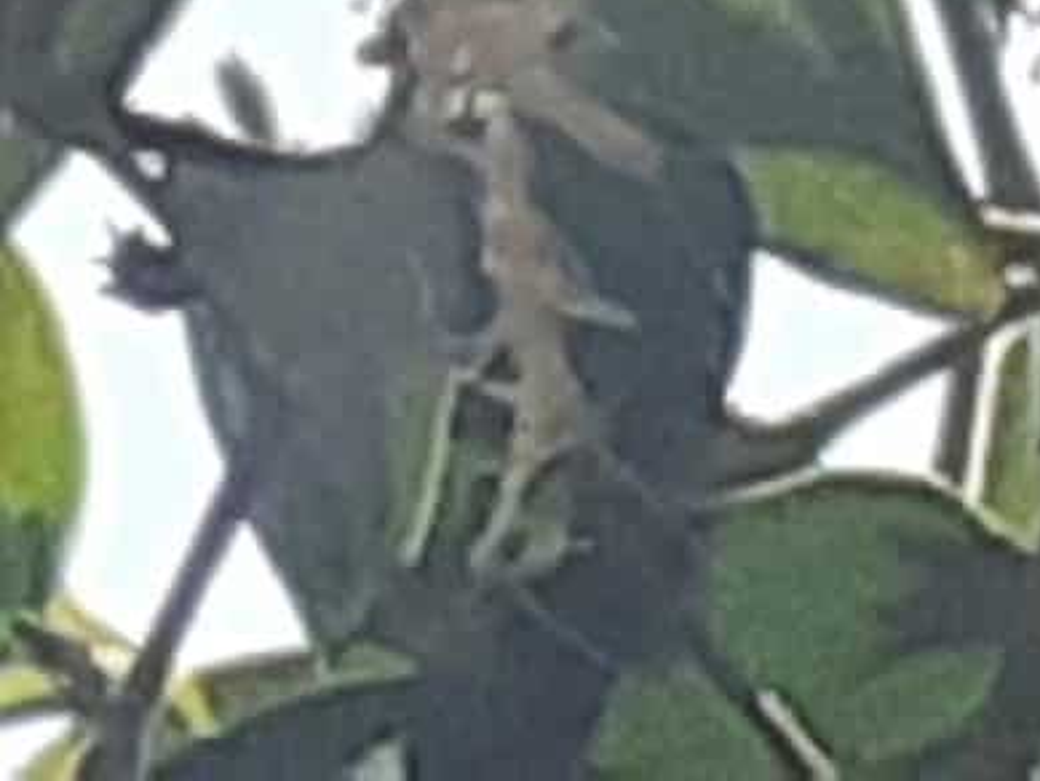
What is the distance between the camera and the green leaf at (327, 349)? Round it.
1.5 meters

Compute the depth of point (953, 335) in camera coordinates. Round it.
1.5 meters

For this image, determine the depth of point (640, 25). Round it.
1.4 meters

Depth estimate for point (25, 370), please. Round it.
1.5 meters

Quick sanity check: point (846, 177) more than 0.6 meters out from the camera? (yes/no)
yes

